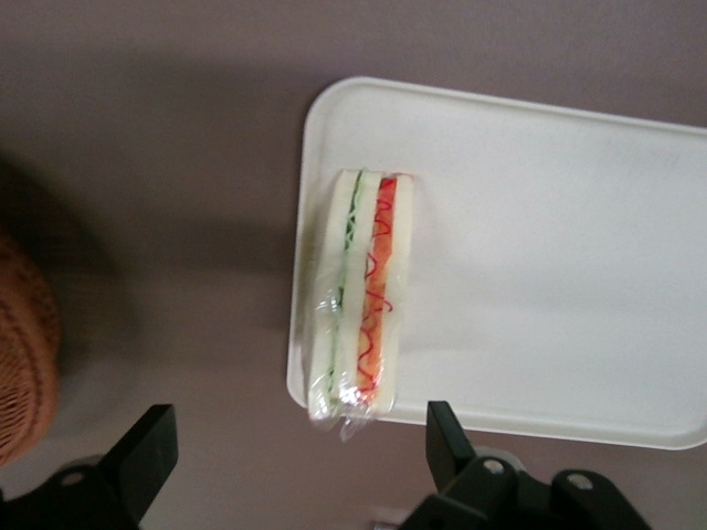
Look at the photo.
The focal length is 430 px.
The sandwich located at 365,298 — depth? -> The camera is separated from the sandwich located at 365,298 by 24.5 cm.
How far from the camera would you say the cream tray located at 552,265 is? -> The estimated depth of the cream tray located at 552,265 from the camera is 30.5 cm.
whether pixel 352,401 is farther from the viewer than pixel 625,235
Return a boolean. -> False
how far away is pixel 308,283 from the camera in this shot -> The range from the camera to pixel 308,283 is 31.2 cm.
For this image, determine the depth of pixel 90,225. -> The camera sees pixel 90,225 at a depth of 29.9 cm.
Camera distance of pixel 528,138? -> Judging by eye, pixel 528,138 is 26.3 cm from the camera.
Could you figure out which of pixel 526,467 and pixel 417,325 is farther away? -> Between pixel 526,467 and pixel 417,325, the one lying at greater depth is pixel 526,467.
